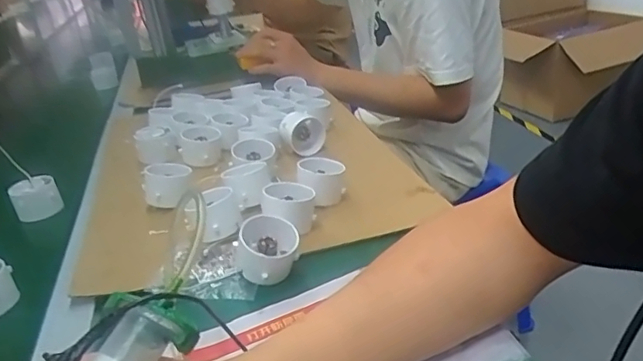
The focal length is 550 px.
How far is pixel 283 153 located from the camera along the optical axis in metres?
0.705

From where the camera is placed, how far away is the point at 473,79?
975 millimetres

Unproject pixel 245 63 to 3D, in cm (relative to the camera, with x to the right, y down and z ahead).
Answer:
(-14.2, -21.9, 103.0)

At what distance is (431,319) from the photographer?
0.357 metres

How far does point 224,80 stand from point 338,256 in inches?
27.16

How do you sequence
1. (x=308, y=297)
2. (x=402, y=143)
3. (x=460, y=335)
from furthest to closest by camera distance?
(x=402, y=143), (x=308, y=297), (x=460, y=335)

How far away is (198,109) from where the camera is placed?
2.608 ft

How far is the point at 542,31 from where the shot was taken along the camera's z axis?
259.0cm

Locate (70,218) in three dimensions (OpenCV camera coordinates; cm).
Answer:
(-31.6, 4.7, 69.5)

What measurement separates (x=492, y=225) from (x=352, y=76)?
717 millimetres

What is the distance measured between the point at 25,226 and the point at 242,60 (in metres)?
0.514

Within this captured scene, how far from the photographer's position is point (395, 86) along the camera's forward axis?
1030mm

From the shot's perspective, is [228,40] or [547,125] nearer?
[228,40]

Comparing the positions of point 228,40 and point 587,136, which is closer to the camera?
point 587,136

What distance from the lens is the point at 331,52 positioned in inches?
81.91

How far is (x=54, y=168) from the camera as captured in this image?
189.1cm

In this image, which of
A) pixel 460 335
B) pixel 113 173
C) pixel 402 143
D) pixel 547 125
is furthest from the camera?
pixel 547 125

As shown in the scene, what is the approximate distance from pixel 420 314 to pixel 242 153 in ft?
1.123

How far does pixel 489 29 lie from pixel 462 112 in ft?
0.563

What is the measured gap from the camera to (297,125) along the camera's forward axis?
68.8 cm

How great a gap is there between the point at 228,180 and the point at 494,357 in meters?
0.312

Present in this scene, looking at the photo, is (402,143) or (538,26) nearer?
(402,143)

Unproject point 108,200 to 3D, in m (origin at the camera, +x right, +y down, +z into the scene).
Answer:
(-0.240, 0.022, 0.623)
